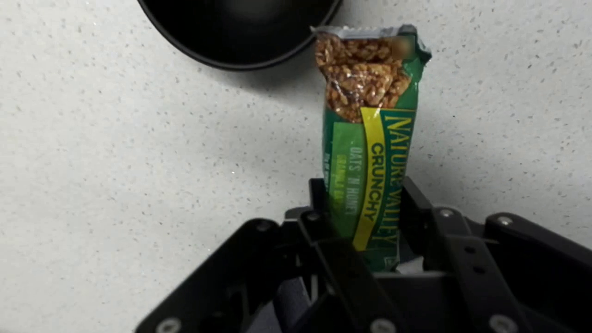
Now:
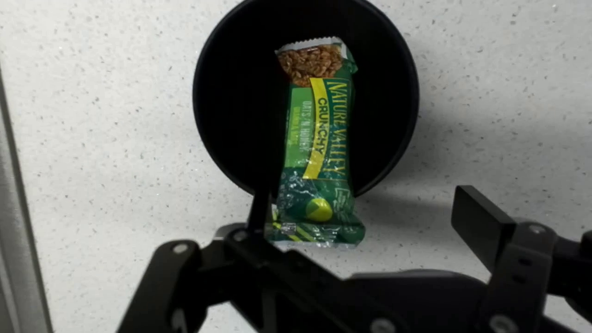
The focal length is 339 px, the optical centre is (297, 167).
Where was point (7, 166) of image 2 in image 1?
out of view
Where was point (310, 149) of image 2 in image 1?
moved
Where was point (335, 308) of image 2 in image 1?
on the gripper
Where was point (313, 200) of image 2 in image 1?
moved
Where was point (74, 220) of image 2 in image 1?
[7, 90]
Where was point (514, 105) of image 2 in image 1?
[471, 31]
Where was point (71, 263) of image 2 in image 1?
out of view
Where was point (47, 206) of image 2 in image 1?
out of view
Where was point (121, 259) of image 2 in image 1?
[51, 143]
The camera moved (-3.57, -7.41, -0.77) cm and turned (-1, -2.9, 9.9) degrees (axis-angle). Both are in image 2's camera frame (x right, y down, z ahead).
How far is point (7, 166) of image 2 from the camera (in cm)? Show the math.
Same point in image 1: out of view, so can't triangulate
Estimated depth ≈ 28.0 cm
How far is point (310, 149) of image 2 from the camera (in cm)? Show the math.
Same point in image 1: it moved, so can't triangulate
Estimated depth ≈ 18.8 cm
